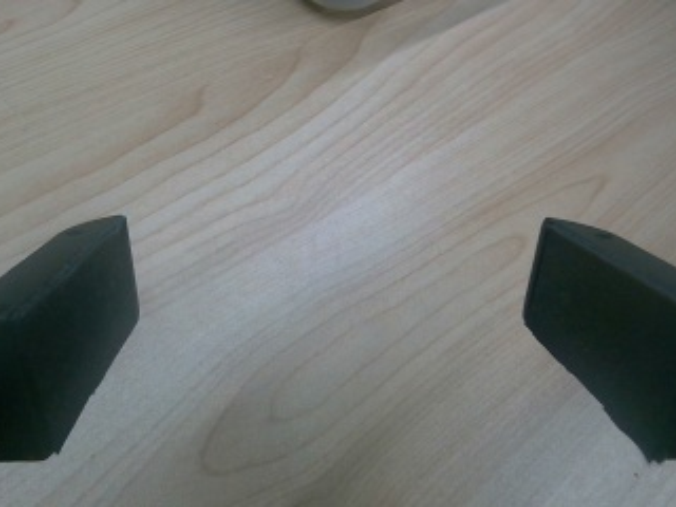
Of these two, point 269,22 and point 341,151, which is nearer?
point 341,151

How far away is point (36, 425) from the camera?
0.063 m

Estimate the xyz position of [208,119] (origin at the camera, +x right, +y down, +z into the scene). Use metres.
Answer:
(-0.053, -0.055, 0.183)

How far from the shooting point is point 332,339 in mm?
137

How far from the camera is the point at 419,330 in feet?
0.465

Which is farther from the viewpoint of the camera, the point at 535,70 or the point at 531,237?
the point at 535,70

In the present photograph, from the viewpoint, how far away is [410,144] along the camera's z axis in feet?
0.606

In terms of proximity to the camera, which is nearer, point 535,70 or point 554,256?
point 554,256

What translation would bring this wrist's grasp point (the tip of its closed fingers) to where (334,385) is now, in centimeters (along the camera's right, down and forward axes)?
(0.3, 4.2, 2.2)

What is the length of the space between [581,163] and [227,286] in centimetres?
14.6

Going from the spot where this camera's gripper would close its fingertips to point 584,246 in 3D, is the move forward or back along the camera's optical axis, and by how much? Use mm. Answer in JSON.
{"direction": "back", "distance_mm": 23}

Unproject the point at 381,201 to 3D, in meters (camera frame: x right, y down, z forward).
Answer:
(0.015, -0.019, 0.168)

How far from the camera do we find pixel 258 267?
5.82 inches

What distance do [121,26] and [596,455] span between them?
253mm

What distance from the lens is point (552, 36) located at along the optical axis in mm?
235

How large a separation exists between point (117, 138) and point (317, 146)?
79 mm

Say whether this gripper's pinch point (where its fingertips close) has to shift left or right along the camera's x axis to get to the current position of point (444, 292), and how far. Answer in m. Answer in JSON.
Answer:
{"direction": "right", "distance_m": 0.038}

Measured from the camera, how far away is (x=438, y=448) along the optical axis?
12.4 centimetres

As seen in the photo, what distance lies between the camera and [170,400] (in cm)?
12.2

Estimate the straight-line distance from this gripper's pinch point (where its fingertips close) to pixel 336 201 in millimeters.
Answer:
60

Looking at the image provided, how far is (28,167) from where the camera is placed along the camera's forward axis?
161 mm

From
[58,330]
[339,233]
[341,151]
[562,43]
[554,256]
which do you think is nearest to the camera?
[58,330]

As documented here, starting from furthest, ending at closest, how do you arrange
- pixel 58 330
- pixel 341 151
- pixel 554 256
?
pixel 341 151 > pixel 554 256 > pixel 58 330

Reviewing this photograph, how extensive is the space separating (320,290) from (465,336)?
0.153 feet

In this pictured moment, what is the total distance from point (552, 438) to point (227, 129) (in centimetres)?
15.2

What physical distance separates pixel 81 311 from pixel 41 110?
14.7 cm

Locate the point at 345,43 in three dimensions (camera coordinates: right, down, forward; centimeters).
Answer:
(0.3, -10.0, 21.8)
